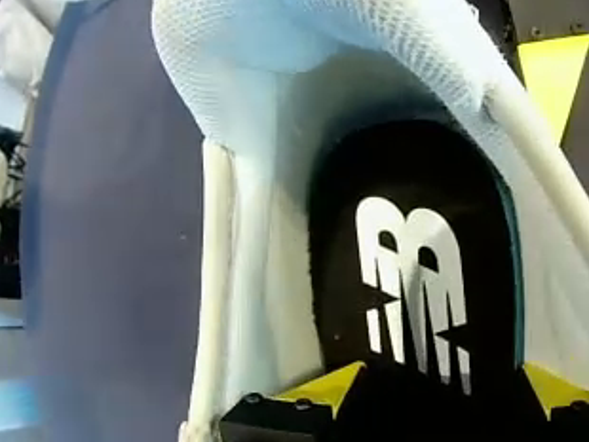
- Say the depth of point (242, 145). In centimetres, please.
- Close to 7.8 centimetres.
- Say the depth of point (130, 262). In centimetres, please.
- Close to 23.0 centimetres.
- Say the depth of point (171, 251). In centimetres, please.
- Close to 20.9 centimetres.
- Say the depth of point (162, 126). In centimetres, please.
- Close to 22.9 centimetres.
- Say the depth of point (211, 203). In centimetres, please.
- Close to 7.9 centimetres.
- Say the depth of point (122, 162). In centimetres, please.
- Close to 24.8 centimetres.
